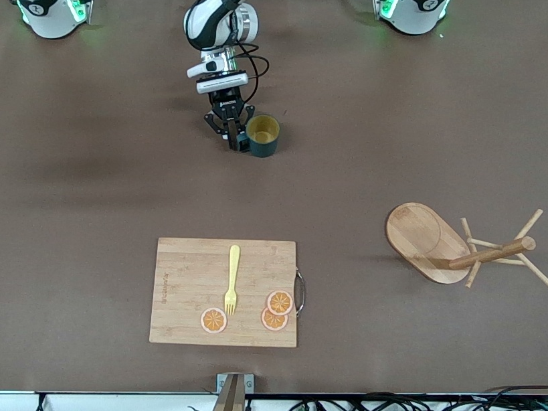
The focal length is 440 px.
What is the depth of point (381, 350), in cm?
97.9
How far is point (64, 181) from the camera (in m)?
1.139
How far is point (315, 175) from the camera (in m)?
1.134
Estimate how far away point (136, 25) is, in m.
1.309
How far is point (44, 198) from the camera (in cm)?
112.2
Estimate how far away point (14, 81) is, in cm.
124.5
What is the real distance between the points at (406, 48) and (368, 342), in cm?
80.7
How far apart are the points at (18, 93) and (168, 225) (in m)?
0.579
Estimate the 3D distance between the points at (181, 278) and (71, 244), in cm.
28.8
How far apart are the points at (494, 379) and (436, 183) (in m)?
0.453
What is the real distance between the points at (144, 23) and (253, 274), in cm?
79.9
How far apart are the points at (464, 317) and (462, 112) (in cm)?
53.1
